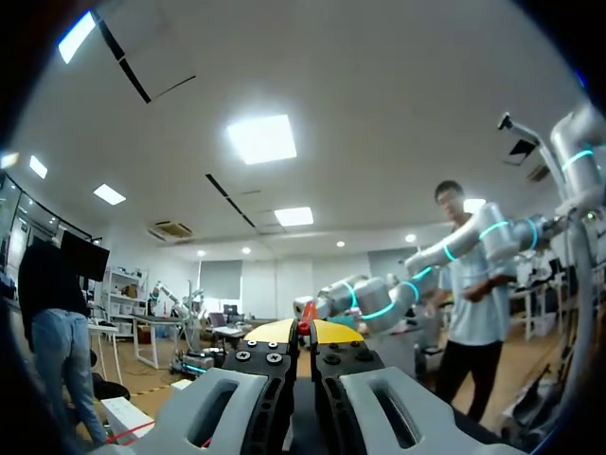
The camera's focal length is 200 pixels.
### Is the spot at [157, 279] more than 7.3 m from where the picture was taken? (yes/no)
no

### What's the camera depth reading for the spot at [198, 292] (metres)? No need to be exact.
3.1 m

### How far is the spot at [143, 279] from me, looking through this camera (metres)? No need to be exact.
3.6 m

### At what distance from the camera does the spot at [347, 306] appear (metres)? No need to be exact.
0.6 m

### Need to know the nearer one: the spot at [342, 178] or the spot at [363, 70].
the spot at [363, 70]

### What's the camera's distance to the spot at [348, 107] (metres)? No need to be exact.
1.5 m

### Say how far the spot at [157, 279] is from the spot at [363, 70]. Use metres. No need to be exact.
5.9 m

